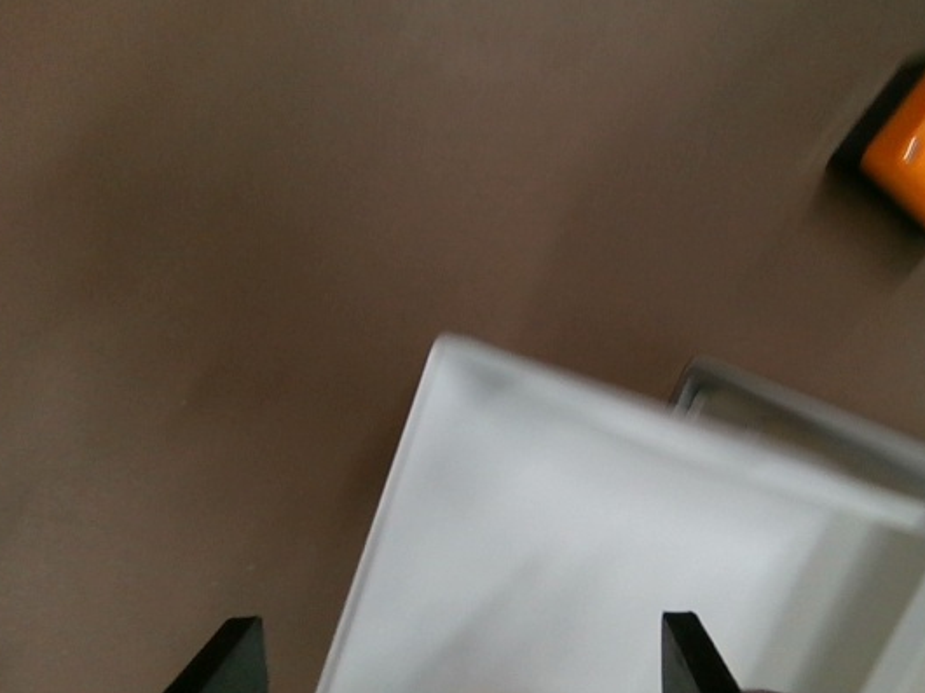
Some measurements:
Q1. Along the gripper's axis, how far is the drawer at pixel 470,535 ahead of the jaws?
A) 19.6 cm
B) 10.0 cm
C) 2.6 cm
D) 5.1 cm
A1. B)

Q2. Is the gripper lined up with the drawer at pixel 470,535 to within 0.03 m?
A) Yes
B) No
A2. A)

